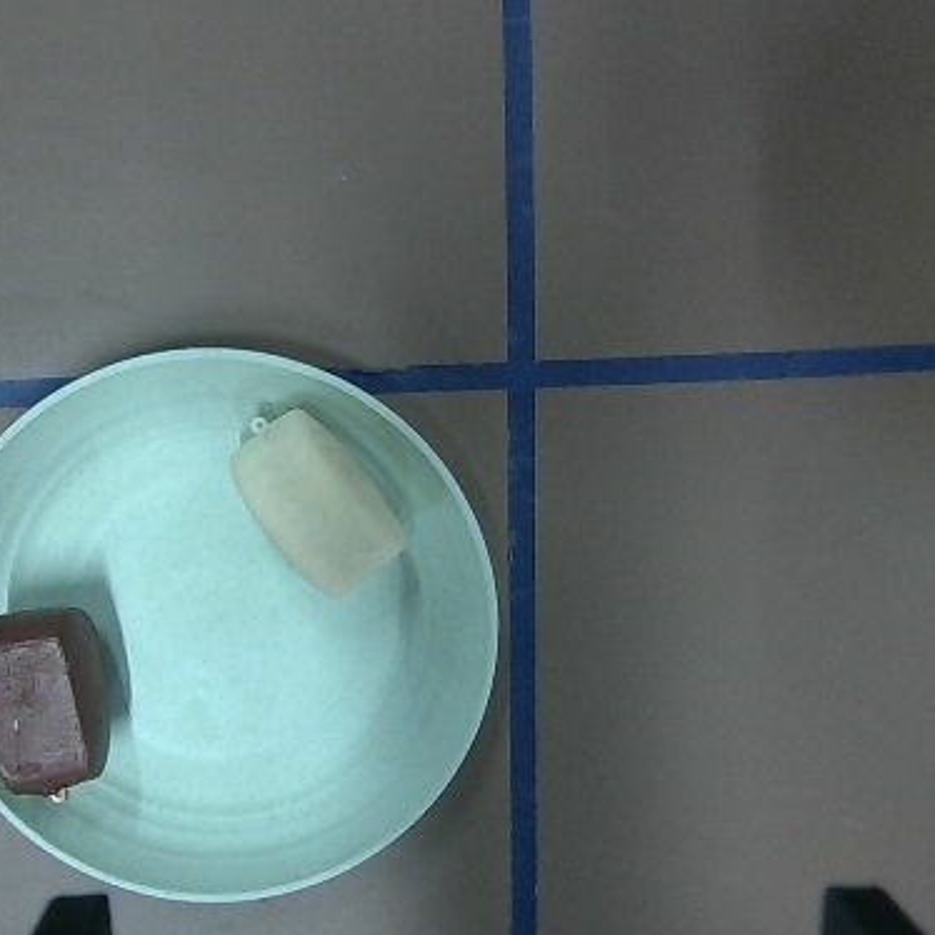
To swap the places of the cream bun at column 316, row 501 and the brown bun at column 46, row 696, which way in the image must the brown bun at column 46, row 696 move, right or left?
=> right
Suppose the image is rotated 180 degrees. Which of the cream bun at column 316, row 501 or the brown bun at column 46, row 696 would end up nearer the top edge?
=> the brown bun
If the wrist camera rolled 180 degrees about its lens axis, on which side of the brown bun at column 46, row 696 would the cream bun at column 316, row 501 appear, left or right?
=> left
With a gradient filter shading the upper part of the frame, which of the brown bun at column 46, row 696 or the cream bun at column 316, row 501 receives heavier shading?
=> the cream bun
